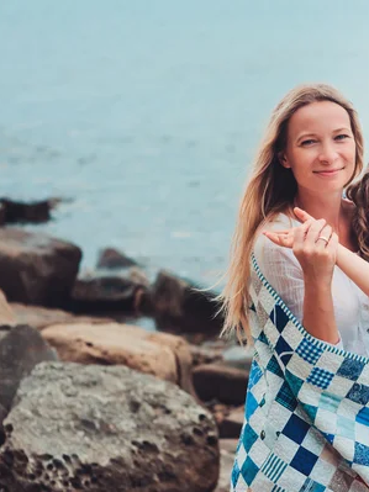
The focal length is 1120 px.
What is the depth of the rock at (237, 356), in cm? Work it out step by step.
Endpoints: (221, 354), (253, 354)
Actual span ≈ 25.3 cm
Apparent span = 253 − 221 = 32 px
Distance = focal length × actual span / apparent span = 1120 × 25.3 / 32 = 885.5 cm
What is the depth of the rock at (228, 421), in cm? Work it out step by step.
Endpoints: (223, 404), (223, 438)
Actual span ≈ 22.6 cm
Apparent span = 438 − 404 = 34 px
Distance = focal length × actual span / apparent span = 1120 × 22.6 / 34 = 744.5 cm
